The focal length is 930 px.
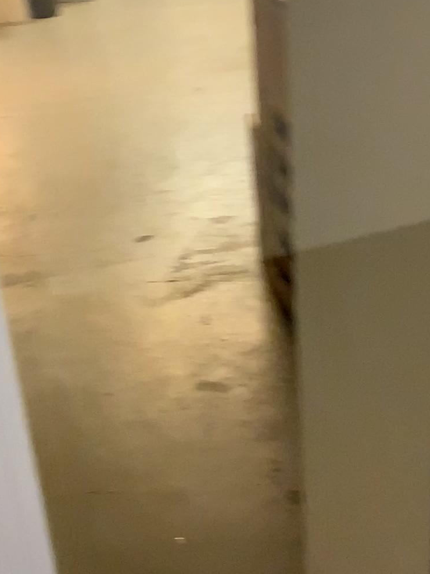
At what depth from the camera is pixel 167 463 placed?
282 cm

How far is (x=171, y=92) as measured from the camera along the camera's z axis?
9.67 ft

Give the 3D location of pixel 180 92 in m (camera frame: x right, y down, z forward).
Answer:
(-0.11, -0.62, 2.95)

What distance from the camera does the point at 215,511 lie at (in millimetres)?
2648

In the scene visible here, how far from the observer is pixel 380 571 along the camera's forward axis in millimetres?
1566

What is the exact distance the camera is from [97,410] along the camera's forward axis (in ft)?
10.2

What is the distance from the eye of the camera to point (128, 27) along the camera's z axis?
2808mm

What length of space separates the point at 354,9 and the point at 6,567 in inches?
28.8

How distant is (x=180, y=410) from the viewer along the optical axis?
3026 mm

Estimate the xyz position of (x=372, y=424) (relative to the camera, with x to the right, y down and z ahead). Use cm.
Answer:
(24, 21, 145)

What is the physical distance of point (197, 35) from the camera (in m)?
2.85

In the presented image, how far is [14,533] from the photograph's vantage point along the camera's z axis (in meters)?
0.83

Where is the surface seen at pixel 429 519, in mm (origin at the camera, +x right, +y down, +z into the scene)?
(282, 307, 1252)
